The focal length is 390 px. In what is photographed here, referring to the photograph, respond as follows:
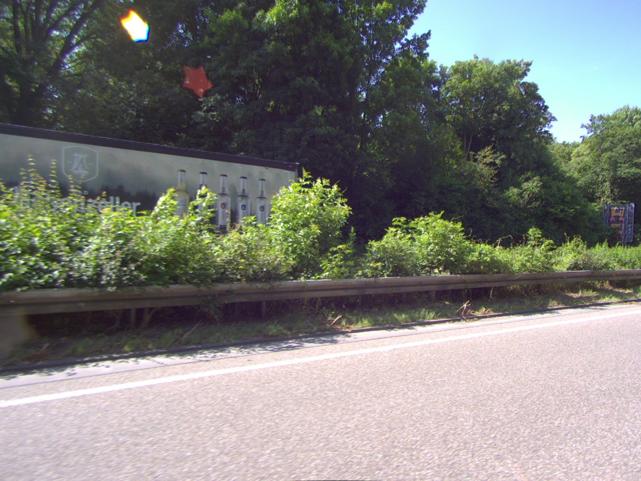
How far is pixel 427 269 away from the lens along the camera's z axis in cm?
891

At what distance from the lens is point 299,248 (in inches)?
293

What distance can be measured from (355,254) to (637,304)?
740 centimetres

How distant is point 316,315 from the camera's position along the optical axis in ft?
22.6

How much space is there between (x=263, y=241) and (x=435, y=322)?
352 centimetres

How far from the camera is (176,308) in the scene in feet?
22.4

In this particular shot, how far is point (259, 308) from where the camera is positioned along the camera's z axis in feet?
22.8

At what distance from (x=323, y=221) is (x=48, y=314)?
4.83 metres

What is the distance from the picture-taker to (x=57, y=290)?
518 cm

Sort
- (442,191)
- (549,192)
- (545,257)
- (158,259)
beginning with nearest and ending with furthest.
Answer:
1. (158,259)
2. (545,257)
3. (442,191)
4. (549,192)

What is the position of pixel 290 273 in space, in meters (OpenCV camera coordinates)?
(-0.55, 0.60, 7.42)

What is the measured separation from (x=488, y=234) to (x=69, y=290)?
33.9m

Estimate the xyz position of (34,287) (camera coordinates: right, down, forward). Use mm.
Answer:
(-3553, 557, 5073)

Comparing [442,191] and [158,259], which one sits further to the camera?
[442,191]

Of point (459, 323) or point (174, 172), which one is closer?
point (459, 323)

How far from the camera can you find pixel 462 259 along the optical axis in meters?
8.78

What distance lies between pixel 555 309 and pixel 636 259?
7.37 metres

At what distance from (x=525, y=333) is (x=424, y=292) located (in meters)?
2.88

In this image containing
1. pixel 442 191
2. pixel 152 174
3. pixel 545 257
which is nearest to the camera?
pixel 545 257

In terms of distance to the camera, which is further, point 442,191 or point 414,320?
point 442,191

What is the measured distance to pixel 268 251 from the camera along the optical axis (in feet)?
24.0

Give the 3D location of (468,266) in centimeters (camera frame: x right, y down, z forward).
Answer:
(350, 59, 912)

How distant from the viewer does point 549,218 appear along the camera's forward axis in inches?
1458
